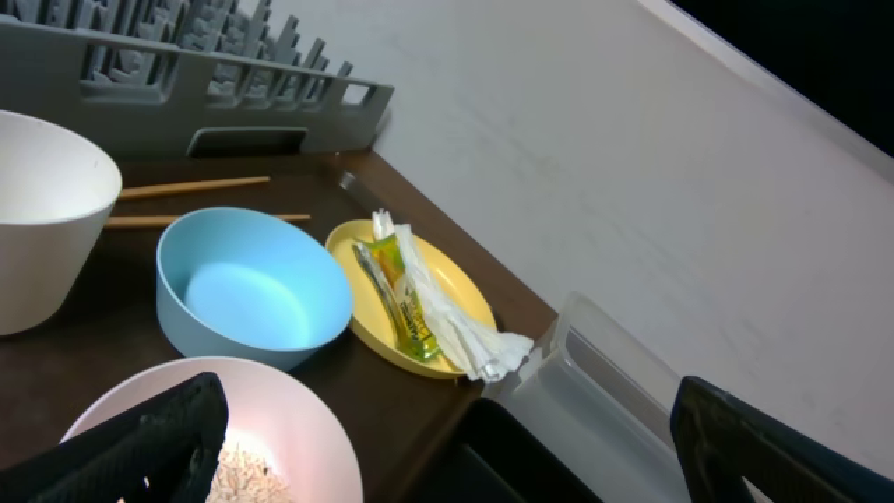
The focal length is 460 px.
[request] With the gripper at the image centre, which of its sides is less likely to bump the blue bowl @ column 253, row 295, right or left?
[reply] right
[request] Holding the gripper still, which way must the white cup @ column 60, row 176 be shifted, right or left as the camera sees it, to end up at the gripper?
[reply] right
